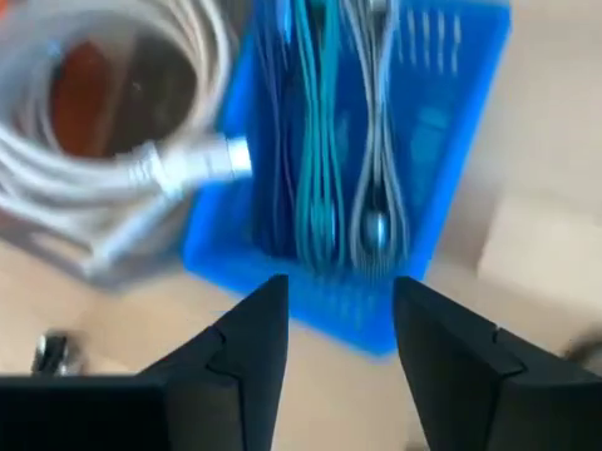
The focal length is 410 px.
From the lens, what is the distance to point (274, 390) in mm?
83

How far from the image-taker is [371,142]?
189 mm

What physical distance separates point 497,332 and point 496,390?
1.6 cm

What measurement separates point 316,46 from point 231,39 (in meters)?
0.044

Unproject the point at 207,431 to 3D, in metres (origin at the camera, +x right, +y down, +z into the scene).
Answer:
(-0.010, 0.022, 0.044)

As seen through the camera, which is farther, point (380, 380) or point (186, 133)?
point (380, 380)

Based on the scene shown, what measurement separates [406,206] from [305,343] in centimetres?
10.4

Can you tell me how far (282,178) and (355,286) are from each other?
2.70 inches

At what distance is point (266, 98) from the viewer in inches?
8.00

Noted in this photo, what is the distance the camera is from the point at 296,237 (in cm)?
22.3

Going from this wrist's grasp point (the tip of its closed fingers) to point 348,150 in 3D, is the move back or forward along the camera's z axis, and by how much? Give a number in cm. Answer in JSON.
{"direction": "forward", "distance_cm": 8.6}

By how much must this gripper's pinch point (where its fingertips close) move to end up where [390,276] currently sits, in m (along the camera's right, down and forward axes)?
(0.033, 0.007, 0.095)

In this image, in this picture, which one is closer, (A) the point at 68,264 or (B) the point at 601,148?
(B) the point at 601,148

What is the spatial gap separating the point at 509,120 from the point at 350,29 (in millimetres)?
96

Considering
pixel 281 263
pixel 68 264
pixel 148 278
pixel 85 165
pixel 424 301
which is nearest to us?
pixel 424 301

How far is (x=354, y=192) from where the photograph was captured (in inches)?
7.89

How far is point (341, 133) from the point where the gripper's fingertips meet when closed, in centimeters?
10.6

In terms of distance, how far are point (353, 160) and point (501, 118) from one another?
0.269 feet

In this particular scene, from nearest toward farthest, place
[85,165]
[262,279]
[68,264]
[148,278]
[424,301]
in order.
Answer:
[424,301] → [85,165] → [262,279] → [148,278] → [68,264]

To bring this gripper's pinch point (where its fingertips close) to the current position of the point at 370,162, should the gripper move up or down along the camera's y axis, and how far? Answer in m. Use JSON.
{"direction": "up", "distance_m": 0.048}

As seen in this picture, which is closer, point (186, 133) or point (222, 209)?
point (186, 133)

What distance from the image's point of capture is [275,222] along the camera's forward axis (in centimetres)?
22.8

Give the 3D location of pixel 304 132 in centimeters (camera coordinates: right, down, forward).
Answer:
(0.2, -4.6, 20.1)

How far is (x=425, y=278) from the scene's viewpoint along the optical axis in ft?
0.712

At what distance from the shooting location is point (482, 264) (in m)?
0.208

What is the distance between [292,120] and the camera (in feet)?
0.666

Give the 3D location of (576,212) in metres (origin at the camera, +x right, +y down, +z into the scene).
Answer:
(0.133, -0.006, 0.193)
